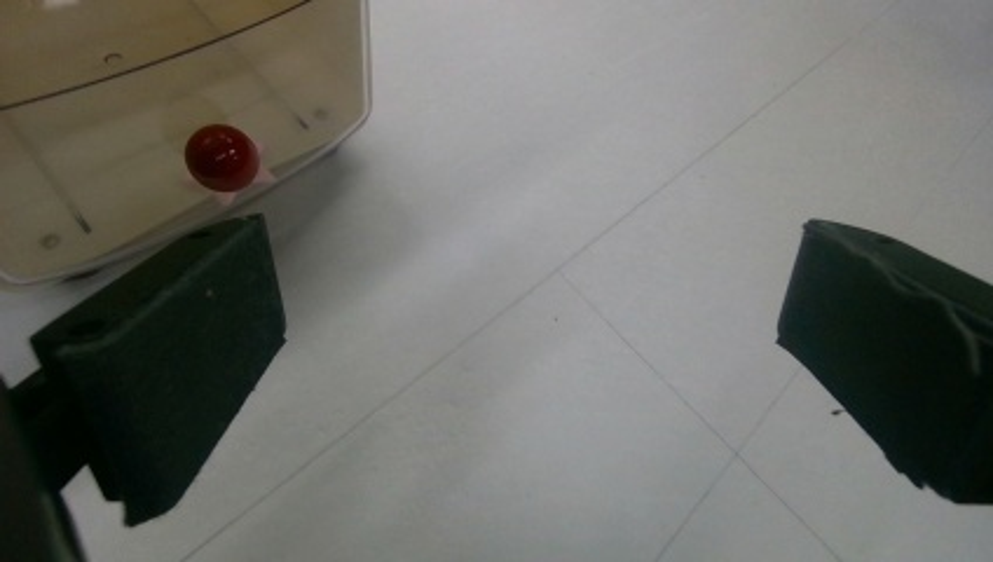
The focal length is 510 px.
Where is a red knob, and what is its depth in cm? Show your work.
Pixel: (221, 153)
Edges: (222, 125), (222, 190)
Span in the image = 190 - 125 = 65 px
Physical span ≈ 1.7 cm
Distance from the camera = focal length * physical span / span in the image = 510 * 1.7 / 65 = 13.3 cm
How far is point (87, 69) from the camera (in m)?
0.182
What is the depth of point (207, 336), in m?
0.069
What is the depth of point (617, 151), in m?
0.239
